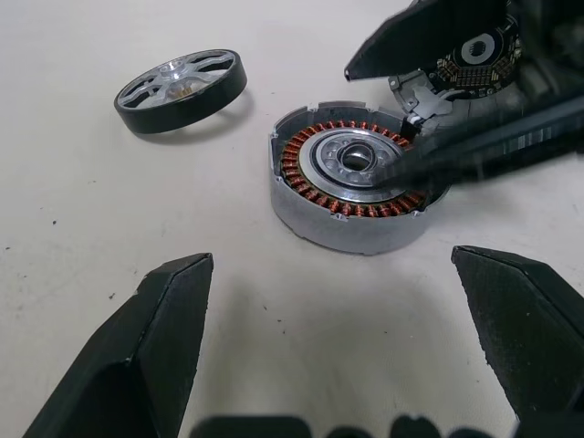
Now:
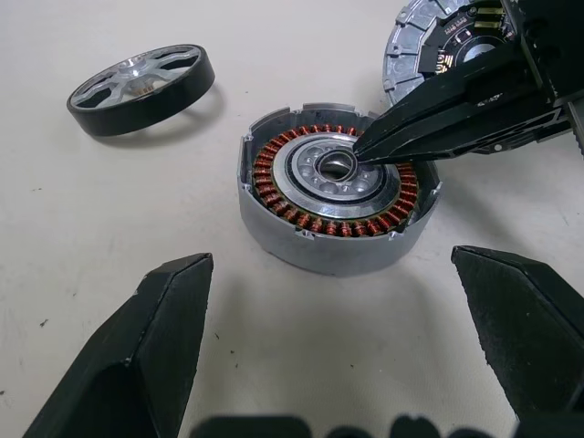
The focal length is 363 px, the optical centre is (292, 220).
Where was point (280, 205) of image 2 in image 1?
[311, 194]
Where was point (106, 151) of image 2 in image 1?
[149, 148]
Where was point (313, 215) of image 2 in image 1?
[342, 201]
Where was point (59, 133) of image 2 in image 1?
[106, 132]
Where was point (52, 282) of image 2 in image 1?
[112, 262]
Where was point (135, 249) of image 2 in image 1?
[182, 234]
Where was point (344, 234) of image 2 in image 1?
[371, 215]
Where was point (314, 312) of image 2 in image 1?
[345, 288]
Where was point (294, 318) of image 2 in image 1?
[328, 293]
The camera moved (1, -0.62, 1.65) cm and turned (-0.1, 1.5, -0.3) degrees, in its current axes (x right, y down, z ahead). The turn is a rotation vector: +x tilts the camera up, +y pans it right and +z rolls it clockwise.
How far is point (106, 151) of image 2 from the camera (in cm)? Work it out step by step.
Same point in image 1: (149, 148)
Lens distortion: small
Without the rotation = (149, 148) rotated by (0.1, -1.5, 0.3) degrees = (138, 146)
Shift in x = 138 − 106 = 32 px
Pixels from centre = 138 − 292 = -154 px
Depth = (focal length × move right − pixels from centre × move ahead) ÷ shift = (363 × 1 − (-154) × 1.65) ÷ 32 = (363 − (-254.1)) ÷ 32 = 617.1 ÷ 32 = 19.3 cm
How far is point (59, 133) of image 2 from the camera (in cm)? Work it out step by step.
Same point in image 1: (106, 132)
Lens distortion: small
Without the rotation = (106, 132) rotated by (0.1, -1.5, 0.3) degrees = (94, 129)
Shift in x = 94 − 59 = 35 px
Pixels from centre = 94 − 292 = -198 px
Depth = (focal length × move right − pixels from centre × move ahead) ÷ shift = (363 × 1 − (-198) × 1.65) ÷ 35 = (363 − (-326.7)) ÷ 35 = 689.7 ÷ 35 = 19.7 cm
